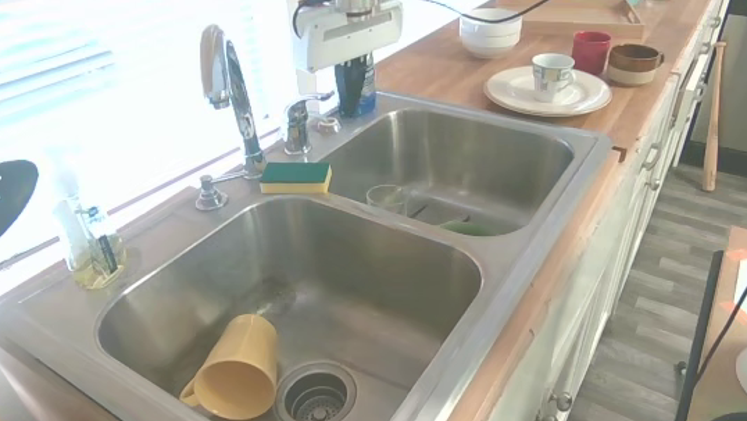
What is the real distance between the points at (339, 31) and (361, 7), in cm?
4.6
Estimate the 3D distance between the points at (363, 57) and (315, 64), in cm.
10.3
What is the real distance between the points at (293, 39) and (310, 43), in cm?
2.8
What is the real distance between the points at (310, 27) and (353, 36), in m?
0.09
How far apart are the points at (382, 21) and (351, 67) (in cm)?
8.4
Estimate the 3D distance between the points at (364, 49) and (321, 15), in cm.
10.4
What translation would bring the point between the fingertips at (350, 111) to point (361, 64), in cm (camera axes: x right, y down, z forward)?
2.0, -6.5, -4.2
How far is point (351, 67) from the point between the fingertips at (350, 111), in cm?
8.0
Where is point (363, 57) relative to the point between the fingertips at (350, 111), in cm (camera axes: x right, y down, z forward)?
2.3, -7.5, -4.6
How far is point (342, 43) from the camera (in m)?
0.78
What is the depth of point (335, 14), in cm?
74.5
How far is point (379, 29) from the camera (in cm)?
82.4
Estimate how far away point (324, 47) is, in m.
0.75
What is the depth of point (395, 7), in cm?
82.5
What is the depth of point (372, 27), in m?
0.81
